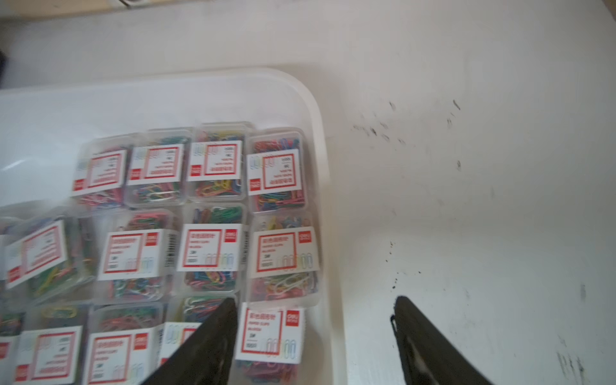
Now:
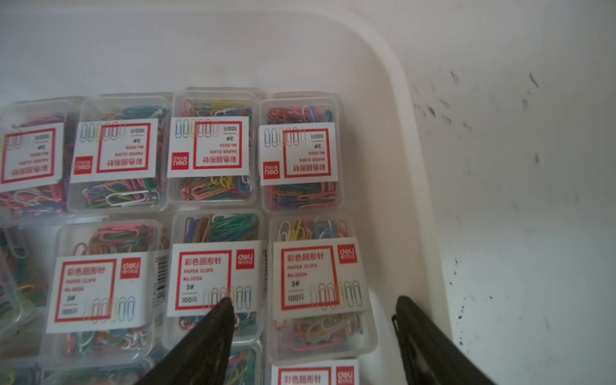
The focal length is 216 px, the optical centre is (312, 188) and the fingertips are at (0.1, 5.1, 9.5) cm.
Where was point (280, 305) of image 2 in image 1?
[255, 269]
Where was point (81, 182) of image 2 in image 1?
[134, 185]
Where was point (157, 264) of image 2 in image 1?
[168, 238]
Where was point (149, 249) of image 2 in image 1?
[164, 228]
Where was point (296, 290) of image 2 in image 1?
[267, 260]
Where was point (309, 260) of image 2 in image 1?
[278, 241]
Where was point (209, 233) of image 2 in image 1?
[210, 219]
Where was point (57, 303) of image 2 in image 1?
[105, 261]
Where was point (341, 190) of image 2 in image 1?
[305, 196]
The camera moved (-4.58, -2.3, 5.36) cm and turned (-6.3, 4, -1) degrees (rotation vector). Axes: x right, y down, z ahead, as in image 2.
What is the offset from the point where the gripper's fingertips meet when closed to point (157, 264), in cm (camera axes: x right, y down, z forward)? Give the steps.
Same point in image 1: (168, 238)
Lens distortion: small
Corrected for the turn = (168, 238) rotated by (6.3, -4, 1) degrees = (148, 213)
Disparity in y = 213 − 264 = -51 px
Pixels from centre = 213 − 188 = 25 px
Depth = (focal length × move down − pixels from centre × move ahead) ÷ disparity = (216 × (-2.3) − 25 × 5.36) ÷ (-51) = (-496.8 − 134) ÷ (-51) = -630.8 ÷ (-51) = 12.4 cm
Right of the camera ≈ -9.0 cm
Down from the camera ≈ 4.1 cm
Offset = (right, down, depth) − fingertips = (-9.0, 4.1, 12.4) − (0.1, 5.1, 9.5) = (-9.1, -1.0, 2.9) cm
If I closed now, would that point be between the fingertips? no
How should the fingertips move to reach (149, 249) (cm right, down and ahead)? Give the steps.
Same point in image 1: (164, 228)
Lens distortion: small
Corrected for the turn = (164, 228) rotated by (6.3, -4, 1) degrees = (142, 202)
Disparity in y = 202 − 249 = -47 px
Pixels from centre = 202 − 188 = 14 px
Depth = (focal length × move down − pixels from centre × move ahead) ÷ disparity = (216 × (-2.3) − 14 × 5.36) ÷ (-47) = (-496.8 − 75.04) ÷ (-47) = -571.84 ÷ (-47) = 12.2 cm
Right of the camera ≈ -9.3 cm
Down from the camera ≈ 3.2 cm
Offset = (right, down, depth) − fingertips = (-9.3, 3.2, 12.2) − (0.1, 5.1, 9.5) = (-9.4, -1.9, 2.7) cm
If I closed now, would that point be between the fingertips? no
